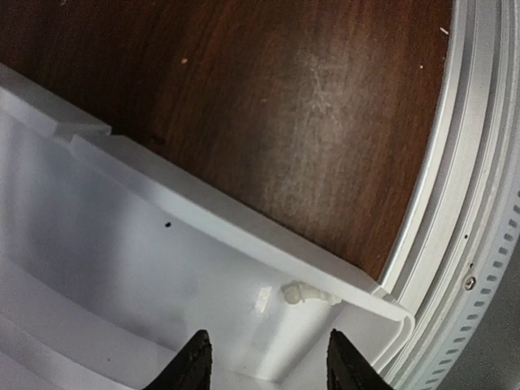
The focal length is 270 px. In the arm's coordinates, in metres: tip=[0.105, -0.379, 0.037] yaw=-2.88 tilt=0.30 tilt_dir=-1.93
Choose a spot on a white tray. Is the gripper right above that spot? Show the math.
White tray: at (127, 256)
Where the gripper would land: (259, 308)
Gap right in the image ≈ -0.057 m
Gap up in the image ≈ 0.028 m
Image right, in the arm's axes = (cos(yaw), sin(yaw)) = (cos(-2.88), sin(-2.88)) = (-0.966, -0.259)
Image up, in the arm's axes = (-sin(yaw), cos(yaw)) = (0.259, -0.966)
Move = gap right × image right + gap up × image up = -0.057 × (-0.966, -0.259) + 0.028 × (0.259, -0.966) = (0.062, -0.012) m
Goal = tip + move = (0.105, -0.379) + (0.062, -0.012) = (0.167, -0.391) m
Length of the move = √(0.062² + (-0.012)²) = 0.063 m
Lined up (within 0.02 m)? 0.063 ≥ 0.02, so no
